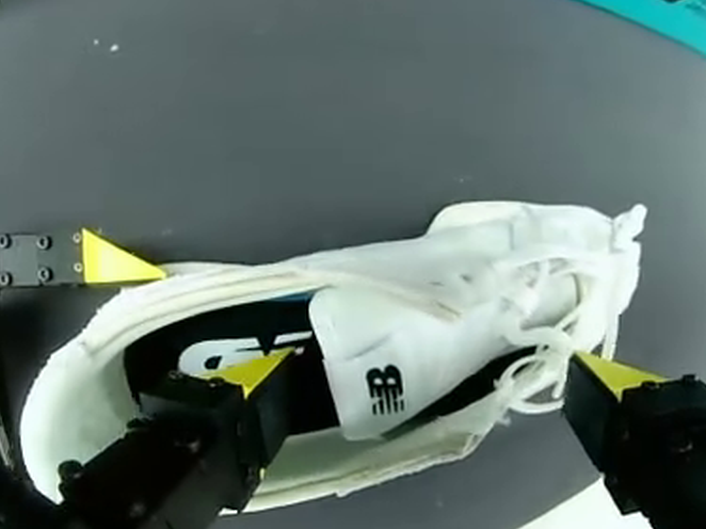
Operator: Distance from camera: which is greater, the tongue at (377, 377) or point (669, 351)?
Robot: point (669, 351)
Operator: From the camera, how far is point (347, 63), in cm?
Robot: 20.1 centimetres
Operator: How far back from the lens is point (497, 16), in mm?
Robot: 226 millimetres
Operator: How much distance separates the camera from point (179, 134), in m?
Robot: 0.181 metres
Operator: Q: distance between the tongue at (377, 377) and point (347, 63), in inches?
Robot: 6.6 inches
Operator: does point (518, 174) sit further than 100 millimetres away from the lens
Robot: yes
